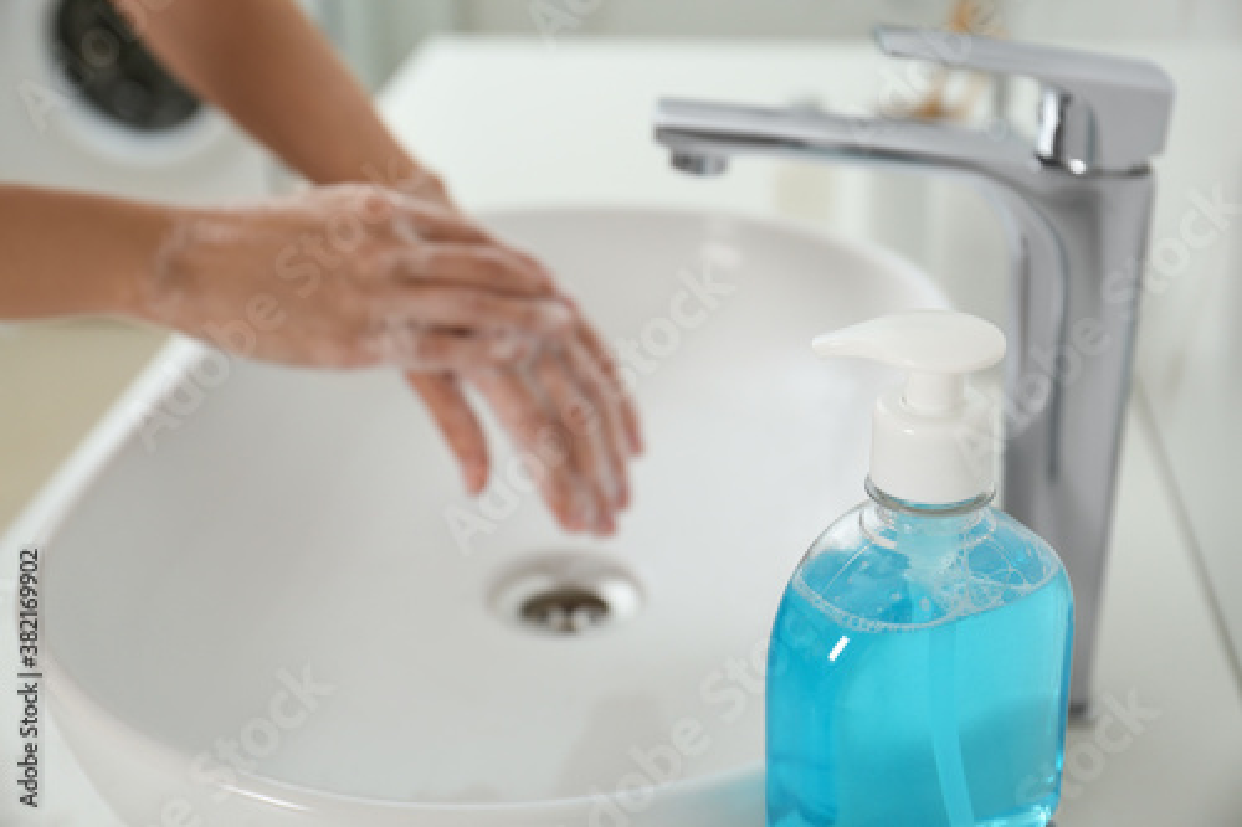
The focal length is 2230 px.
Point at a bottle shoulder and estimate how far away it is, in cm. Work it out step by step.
Pixel: (925, 567)
Edge pixels: (796, 572), (1059, 562)
Apparent span = sqrt((1059 - 796)^2 + (572 - 562)^2) = 263 px
Real span: about 7.6 cm
Distance = focal length * real span / apparent span = 2230 * 7.6 / 263 = 64.4 cm
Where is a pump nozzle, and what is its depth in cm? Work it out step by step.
Pixel: (927, 403)
Edge pixels: (910, 314), (950, 502)
Apparent span = sqrt((950 - 910)^2 + (502 - 314)^2) = 192 px
Real span: about 5.4 cm
Distance = focal length * real span / apparent span = 2230 * 5.4 / 192 = 62.7 cm
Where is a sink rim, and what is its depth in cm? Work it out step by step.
Pixel: (194, 353)
Edge pixels: (45, 666), (925, 271)
Apparent span = sqrt((925 - 45)^2 + (666 - 271)^2) = 965 px
Real span: about 38.3 cm
Distance = focal length * real span / apparent span = 2230 * 38.3 / 965 = 88.5 cm
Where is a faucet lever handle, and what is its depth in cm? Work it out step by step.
Pixel: (1071, 93)
Edge pixels: (883, 26), (1166, 132)
Apparent span = sqrt((1166 - 883)^2 + (132 - 26)^2) = 302 px
Real span: about 9.9 cm
Distance = focal length * real span / apparent span = 2230 * 9.9 / 302 = 73.1 cm
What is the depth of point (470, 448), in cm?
94.9
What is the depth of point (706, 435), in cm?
107.2
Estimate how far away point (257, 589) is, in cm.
92.8
